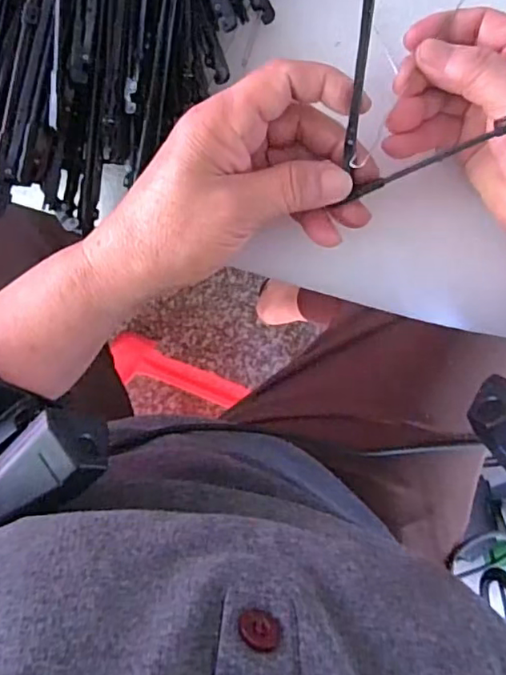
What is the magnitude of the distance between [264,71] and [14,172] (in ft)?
0.404

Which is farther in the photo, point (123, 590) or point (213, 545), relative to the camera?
point (213, 545)

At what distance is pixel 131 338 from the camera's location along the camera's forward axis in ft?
3.268

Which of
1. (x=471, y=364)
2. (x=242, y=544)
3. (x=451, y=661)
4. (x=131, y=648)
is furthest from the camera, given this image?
(x=471, y=364)

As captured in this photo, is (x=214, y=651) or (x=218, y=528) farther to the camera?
(x=218, y=528)

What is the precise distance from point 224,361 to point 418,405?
60.2 cm

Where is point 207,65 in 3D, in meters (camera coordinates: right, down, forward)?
(-0.024, -0.141, 0.272)

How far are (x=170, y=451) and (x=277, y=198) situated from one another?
19.4 centimetres

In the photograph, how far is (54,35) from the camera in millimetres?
246

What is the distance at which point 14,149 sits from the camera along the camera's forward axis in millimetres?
250

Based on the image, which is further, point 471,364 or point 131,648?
point 471,364

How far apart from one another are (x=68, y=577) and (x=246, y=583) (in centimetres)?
5.8

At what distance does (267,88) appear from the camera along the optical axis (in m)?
0.225

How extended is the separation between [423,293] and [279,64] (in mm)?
146

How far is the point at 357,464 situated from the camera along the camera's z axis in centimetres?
45.1

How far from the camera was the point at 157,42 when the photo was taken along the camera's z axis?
0.258 meters

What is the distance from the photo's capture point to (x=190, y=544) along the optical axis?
0.743 feet

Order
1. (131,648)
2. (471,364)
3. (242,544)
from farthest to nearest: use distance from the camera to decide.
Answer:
(471,364) > (242,544) > (131,648)

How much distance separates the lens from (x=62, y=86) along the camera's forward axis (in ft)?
0.826

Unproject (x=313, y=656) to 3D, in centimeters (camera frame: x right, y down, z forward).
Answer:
(1.9, 9.5, 19.6)

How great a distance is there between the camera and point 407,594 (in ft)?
0.737

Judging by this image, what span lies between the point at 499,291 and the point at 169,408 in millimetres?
787

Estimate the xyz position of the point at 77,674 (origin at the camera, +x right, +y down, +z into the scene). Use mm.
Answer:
(-48, 90, 178)
